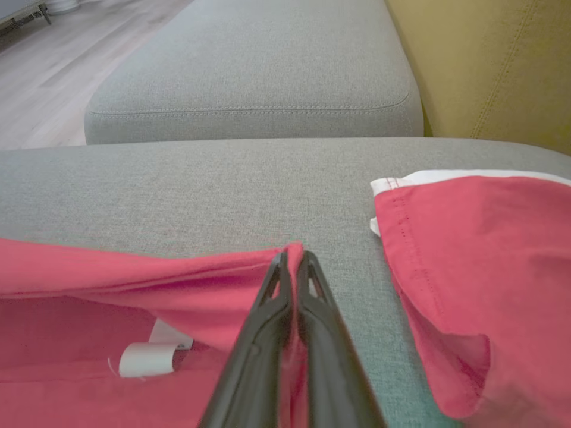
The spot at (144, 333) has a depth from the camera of 14.6 cm.
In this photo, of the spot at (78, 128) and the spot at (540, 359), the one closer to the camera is the spot at (540, 359).
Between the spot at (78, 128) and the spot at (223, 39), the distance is 88.5 cm.
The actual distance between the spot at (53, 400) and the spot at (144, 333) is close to 4.8 cm.
